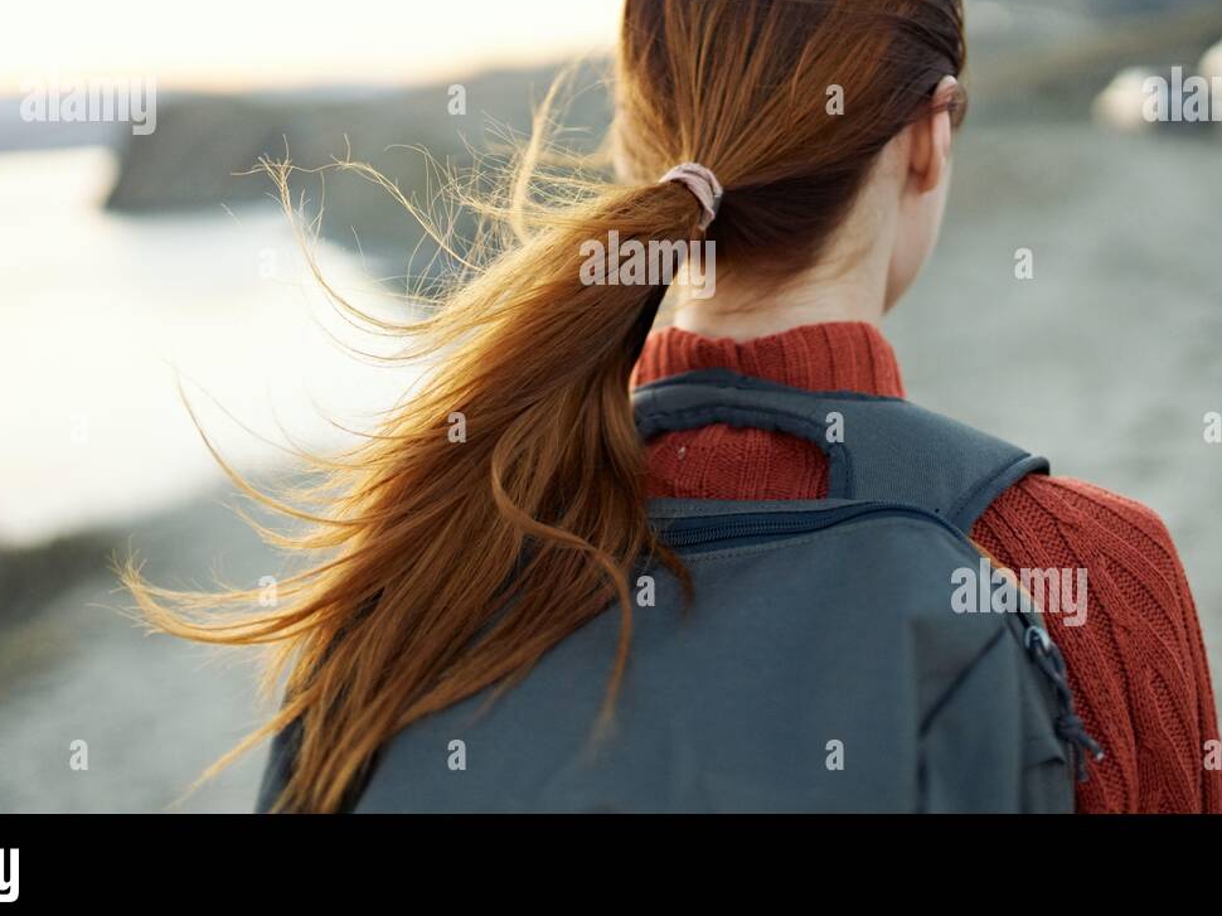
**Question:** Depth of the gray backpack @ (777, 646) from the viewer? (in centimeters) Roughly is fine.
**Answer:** 82

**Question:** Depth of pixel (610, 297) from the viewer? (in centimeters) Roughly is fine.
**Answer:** 99

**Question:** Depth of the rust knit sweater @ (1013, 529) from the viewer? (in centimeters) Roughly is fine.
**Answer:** 88

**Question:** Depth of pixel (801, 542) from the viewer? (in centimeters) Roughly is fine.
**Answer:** 85

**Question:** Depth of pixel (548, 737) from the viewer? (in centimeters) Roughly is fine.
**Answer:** 83

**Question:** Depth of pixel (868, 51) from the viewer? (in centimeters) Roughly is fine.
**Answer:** 99

